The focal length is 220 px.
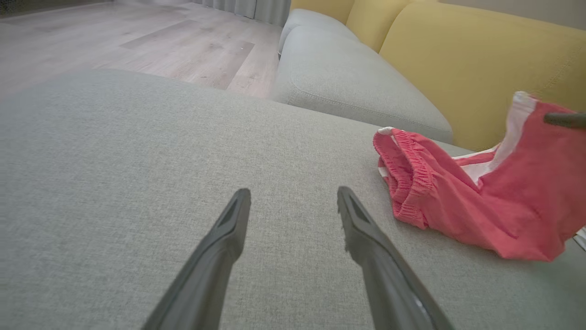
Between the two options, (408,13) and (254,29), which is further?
(254,29)

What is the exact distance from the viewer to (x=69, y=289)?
13.4cm

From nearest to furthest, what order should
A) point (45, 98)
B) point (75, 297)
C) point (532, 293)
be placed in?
point (75, 297) → point (532, 293) → point (45, 98)

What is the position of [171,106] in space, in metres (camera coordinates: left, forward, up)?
(0.167, 0.307, 0.095)

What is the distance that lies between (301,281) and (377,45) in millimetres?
1758

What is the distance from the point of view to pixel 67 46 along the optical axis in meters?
1.179

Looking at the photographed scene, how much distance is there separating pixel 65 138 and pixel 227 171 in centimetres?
17.0

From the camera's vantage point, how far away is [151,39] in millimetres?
1557

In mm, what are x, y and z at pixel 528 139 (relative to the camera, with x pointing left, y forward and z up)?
(-289, 261, 43)

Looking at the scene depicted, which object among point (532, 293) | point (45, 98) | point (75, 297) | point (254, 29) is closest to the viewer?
point (75, 297)

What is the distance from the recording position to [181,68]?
131.6cm

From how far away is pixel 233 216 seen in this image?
0.279ft

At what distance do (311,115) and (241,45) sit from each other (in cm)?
197.8

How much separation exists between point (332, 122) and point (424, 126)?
426mm

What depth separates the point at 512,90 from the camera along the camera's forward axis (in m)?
0.580

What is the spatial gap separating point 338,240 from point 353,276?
32 millimetres

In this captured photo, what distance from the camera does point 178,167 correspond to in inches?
8.75

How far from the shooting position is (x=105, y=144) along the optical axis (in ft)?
0.738

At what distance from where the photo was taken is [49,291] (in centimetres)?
13.0

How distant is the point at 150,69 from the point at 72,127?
4.041 ft

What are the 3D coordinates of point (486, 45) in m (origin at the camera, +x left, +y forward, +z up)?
(-0.627, 0.688, 0.418)

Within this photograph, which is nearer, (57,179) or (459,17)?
(57,179)

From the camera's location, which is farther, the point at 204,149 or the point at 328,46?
the point at 328,46
